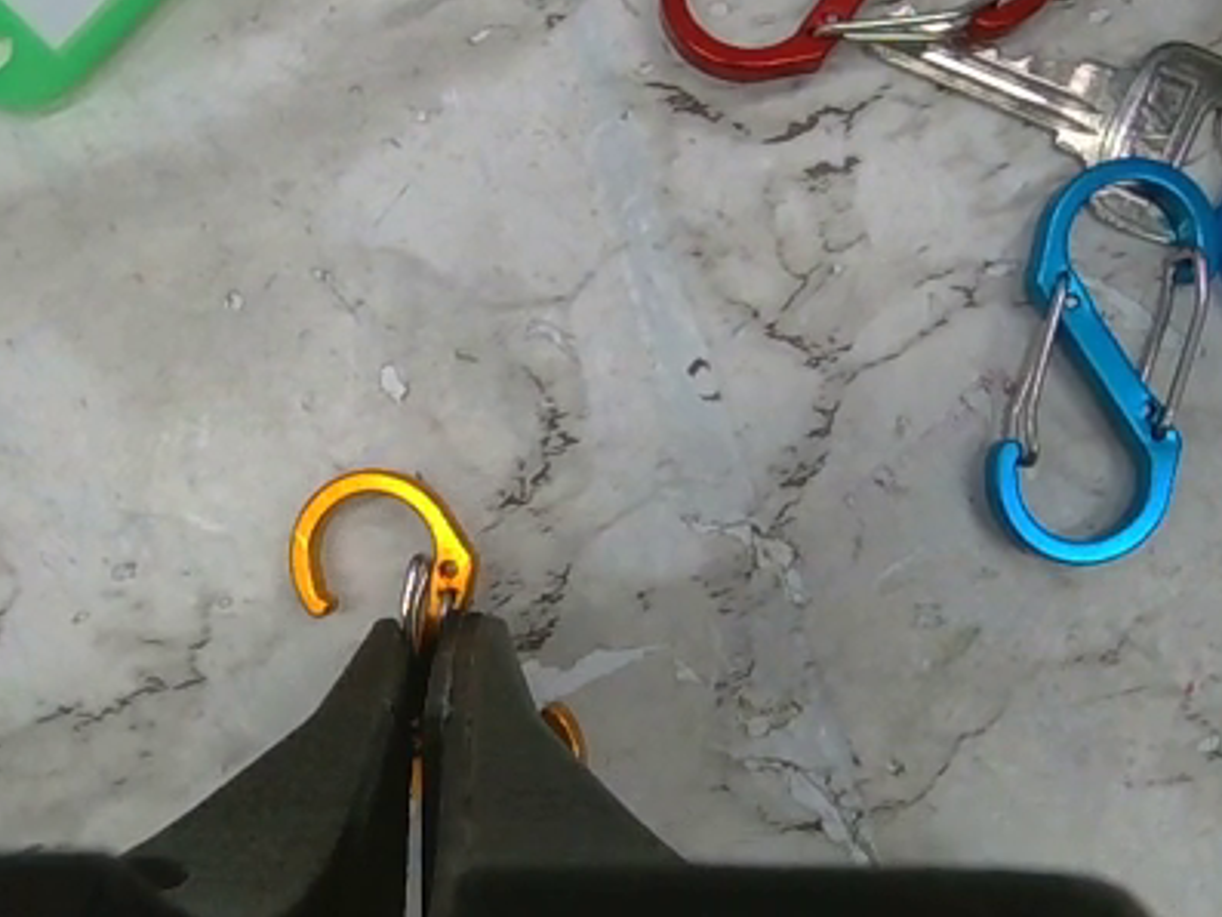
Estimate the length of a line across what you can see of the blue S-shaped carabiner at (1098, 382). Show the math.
Real size ≈ 5.1 cm
Edge pixels: (1061, 562), (1145, 162)
Size in pixels = sqrt((1145 - 1061)^2 + (562 - 162)^2) = 409 px
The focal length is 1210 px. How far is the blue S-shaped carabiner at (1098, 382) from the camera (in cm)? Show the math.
Depth = focal length * real size / size in pixels = 1210 * 5.1 / 409 = 15.1 cm
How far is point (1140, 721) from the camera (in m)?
0.155
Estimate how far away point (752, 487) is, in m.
0.157
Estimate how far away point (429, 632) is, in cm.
14.2
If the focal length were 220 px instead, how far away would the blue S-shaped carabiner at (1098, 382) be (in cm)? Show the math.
Depth = focal length * real size / size in pixels = 220 * 5.1 / 409 = 2.7 cm
